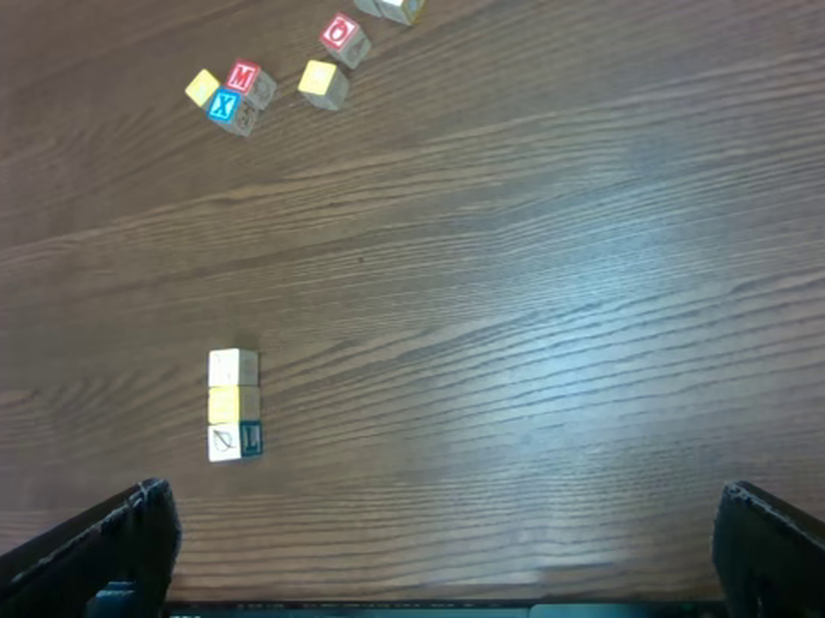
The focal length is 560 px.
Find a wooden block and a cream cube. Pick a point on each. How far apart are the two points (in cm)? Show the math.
Wooden block: at (322, 86), depth ~ 49.4 cm
Cream cube: at (234, 363), depth ~ 47.1 cm
Offset across the image ~ 25.3 cm
Depth offset = 49.4 - 47.1 = 2.3 cm
Total distance = sqrt(offset across the image**2 + depth offset**2) = sqrt(25.3**2 + 2.3**2) = 25.4 cm
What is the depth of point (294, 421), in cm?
47.8
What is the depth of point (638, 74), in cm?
43.8
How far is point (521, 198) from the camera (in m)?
0.451
